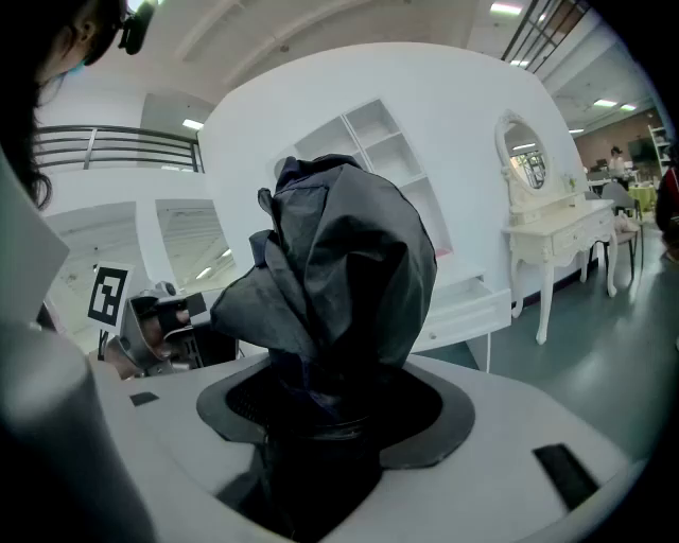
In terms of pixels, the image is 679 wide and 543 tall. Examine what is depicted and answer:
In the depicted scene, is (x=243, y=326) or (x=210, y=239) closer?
(x=243, y=326)

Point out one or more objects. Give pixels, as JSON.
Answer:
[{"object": "umbrella", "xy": [341, 265]}]

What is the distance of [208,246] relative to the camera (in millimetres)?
3133

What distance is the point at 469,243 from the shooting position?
3.328ft

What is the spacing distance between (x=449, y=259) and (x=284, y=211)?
103.5 centimetres

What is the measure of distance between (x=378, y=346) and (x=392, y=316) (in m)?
0.015

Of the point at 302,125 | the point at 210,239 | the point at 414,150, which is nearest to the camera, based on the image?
the point at 414,150

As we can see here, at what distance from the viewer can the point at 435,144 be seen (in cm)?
88.3

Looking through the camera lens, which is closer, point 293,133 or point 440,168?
point 440,168

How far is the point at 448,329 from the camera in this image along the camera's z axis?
1.493ft

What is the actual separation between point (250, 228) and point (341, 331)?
1.822 meters

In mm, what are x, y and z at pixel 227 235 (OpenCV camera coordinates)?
(-1346, -437, 1703)

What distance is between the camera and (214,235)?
2801 mm

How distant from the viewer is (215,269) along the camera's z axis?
426.5 cm

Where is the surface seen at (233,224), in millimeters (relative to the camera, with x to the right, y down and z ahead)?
(-1201, -548, 1619)

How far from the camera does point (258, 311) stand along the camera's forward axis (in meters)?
0.071

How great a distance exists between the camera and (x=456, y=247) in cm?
88.8

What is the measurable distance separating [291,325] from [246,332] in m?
0.024
